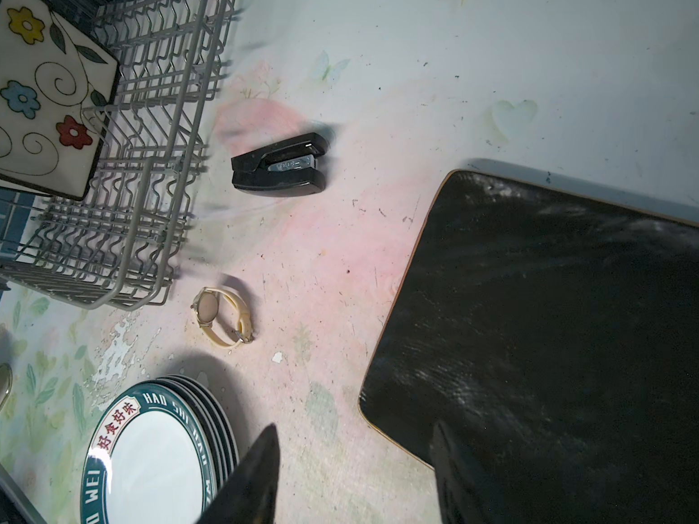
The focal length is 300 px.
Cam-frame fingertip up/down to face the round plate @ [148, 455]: down
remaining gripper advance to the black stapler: 0.24 m
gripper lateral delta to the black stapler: left by 0.08 m
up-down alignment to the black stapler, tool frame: up by 0.03 m
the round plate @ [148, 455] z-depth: 0.31 m
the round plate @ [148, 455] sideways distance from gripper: left by 0.21 m
